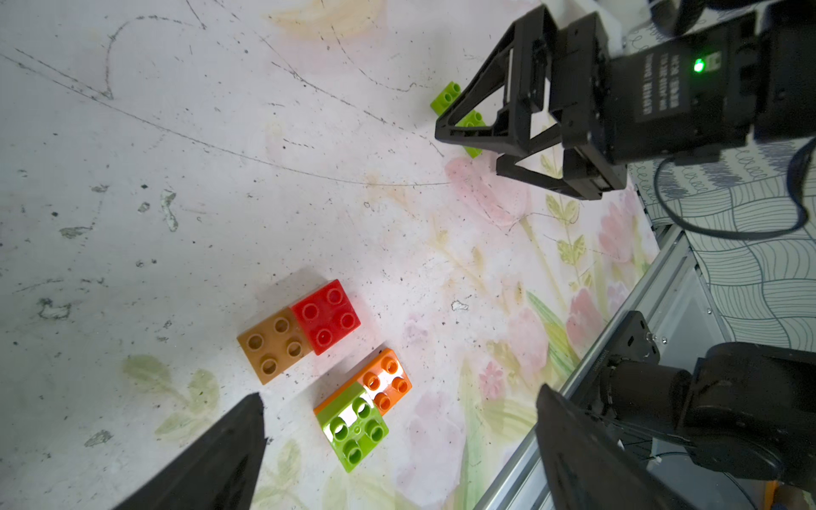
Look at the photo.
Lateral avoidance of the red square at (x=326, y=315): which direction should the gripper move? Right.
vertically in the picture, does the green square at (x=353, y=426) go down or up to reach the red square at (x=326, y=315)? Up.
Along the image's horizontal axis, which side of the jaws does the green square at (x=353, y=426) fall on? Left.
With a forward move of 12 centimetres, do the fingertips end up beyond where they'd be level with the red square at (x=326, y=315)? (yes/no) Yes.
